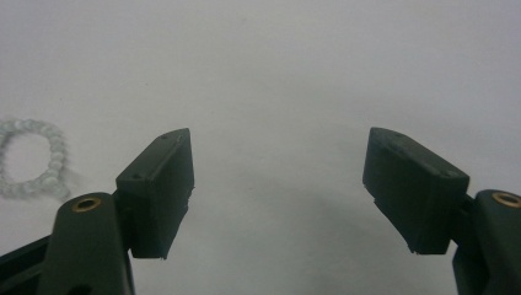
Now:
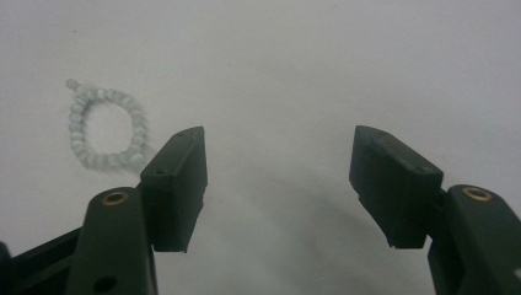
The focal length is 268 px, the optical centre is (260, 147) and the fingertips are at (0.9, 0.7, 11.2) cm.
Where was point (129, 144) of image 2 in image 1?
[46, 169]
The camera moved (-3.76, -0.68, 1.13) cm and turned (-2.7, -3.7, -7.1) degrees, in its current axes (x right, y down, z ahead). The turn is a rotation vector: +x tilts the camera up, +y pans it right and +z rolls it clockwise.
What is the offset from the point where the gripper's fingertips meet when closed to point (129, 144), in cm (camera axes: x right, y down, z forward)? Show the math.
Match in image 1: (46, 169)
Lens distortion: small
With the camera's turn undone = (46, 169) rotated by (2.7, 3.7, 7.1) degrees = (73, 131)
Shift in x = 73 − 129 = -56 px
Pixels from centre = 73 − 260 = -187 px
Depth = (focal length × move right − pixels from centre × move ahead) ÷ shift = (268 × (-3.76) − (-187) × 1.13) ÷ (-56) = (-1007.68 − (-211.31)) ÷ (-56) = -796.37 ÷ (-56) = 14.2 cm
Right of the camera = (x − centre x) × depth ÷ focal length = (129 − 260) × 14.2 ÷ 268 = -6.9 cm
Down from the camera = (y − centre y) × depth ÷ focal length = (144 − 147) × 14.2 ÷ 268 = -0.2 cm
From the fingertips = (right, down, depth) − fingertips = (-6.9, -0.2, 14.2) − (0.9, 0.7, 11.2) = (-7.8, -0.9, 3.0) cm
Is that point where the fingertips would close? no
